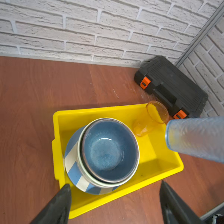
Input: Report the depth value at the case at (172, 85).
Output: 64 cm.
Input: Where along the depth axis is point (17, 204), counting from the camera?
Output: 31 cm.
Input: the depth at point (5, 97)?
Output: 45 cm.
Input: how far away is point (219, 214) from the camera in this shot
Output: 43 cm.
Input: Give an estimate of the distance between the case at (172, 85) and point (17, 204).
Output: 72 cm.
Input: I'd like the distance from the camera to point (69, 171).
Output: 30 cm.
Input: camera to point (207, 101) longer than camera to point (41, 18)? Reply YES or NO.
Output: YES.
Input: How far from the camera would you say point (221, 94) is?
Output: 67 cm.
